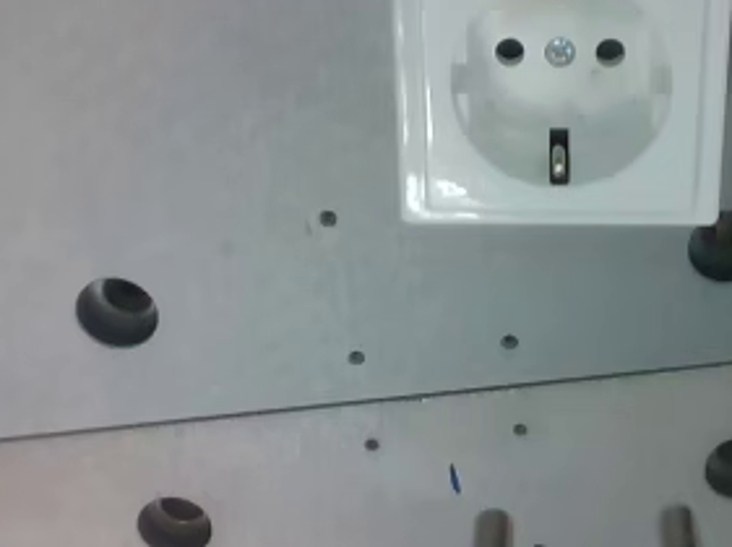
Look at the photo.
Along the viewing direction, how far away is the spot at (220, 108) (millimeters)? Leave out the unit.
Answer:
344
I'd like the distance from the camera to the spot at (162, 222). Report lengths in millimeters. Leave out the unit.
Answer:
359
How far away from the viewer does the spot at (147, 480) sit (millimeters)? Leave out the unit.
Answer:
392
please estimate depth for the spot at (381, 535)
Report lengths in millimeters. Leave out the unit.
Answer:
394
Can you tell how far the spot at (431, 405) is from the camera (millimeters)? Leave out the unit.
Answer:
374
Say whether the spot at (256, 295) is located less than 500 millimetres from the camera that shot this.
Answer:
Yes.
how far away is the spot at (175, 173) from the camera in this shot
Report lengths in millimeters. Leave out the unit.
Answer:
353
